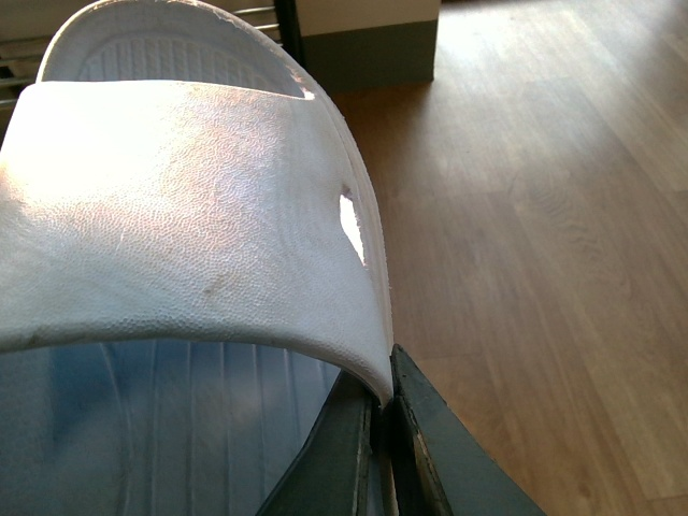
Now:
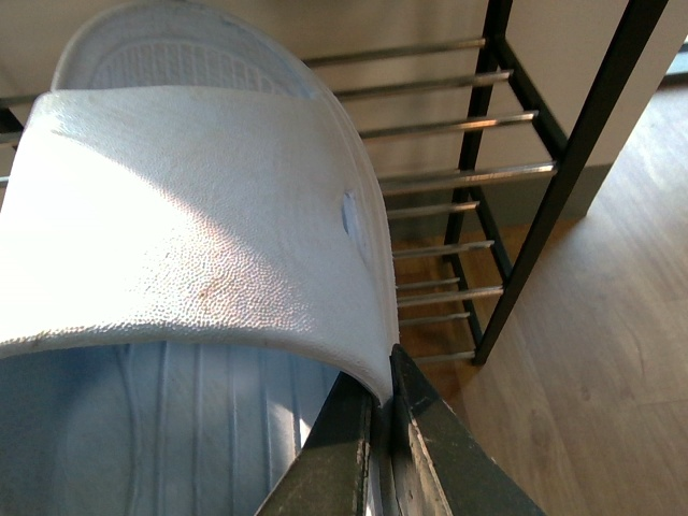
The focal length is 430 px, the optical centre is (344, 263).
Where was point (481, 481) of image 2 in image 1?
on the gripper
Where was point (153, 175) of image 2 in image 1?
moved
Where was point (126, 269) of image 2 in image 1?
moved
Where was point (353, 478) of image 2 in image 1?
on the gripper
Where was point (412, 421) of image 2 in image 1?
on the gripper
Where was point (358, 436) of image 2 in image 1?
on the gripper
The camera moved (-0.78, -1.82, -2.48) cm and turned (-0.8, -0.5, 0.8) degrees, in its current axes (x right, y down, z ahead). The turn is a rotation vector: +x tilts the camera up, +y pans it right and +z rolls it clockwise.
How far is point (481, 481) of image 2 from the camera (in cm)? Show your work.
In image 1: it moves with the camera, so can't triangulate
Depth by eye: about 6.1 cm
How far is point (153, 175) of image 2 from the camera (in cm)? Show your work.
In image 1: it moved, so can't triangulate
Depth by eye: about 8.0 cm
